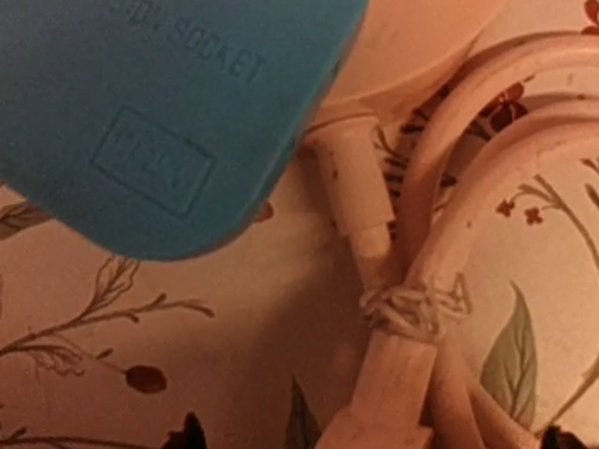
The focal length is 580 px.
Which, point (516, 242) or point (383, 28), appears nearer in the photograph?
point (383, 28)

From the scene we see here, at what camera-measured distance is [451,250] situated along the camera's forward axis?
0.099 meters

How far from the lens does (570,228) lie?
114 millimetres

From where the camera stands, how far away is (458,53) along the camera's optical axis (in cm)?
9.0

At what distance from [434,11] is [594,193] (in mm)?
58

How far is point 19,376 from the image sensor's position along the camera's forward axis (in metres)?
0.110

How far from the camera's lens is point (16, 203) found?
11.3cm

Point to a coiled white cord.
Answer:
(596, 262)

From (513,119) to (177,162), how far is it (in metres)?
0.077

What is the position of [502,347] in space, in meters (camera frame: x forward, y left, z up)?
(0.112, -0.041, -0.026)

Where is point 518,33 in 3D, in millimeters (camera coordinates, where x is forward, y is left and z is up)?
(118, -48, 43)

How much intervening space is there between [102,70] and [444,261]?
0.210 ft

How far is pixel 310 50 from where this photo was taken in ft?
0.232

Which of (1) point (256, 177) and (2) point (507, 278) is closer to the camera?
(1) point (256, 177)

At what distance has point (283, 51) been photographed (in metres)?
0.071

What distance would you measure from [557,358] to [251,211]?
7.7 centimetres

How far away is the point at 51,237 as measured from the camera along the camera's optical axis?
0.112m
